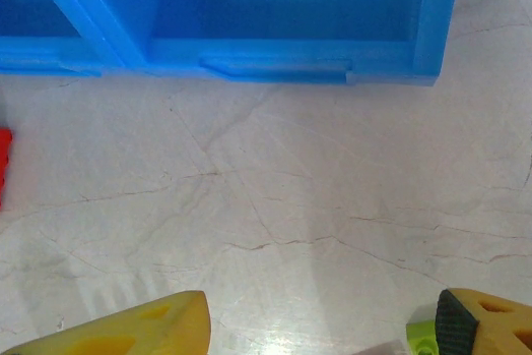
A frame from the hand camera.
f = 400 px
Looking across the image horizontally, which side of the gripper fingers is the lime green lego near 421,340 on?
right

Does a forward move of 5 cm take the gripper's fingertips past the lime green lego near 421,340?
no

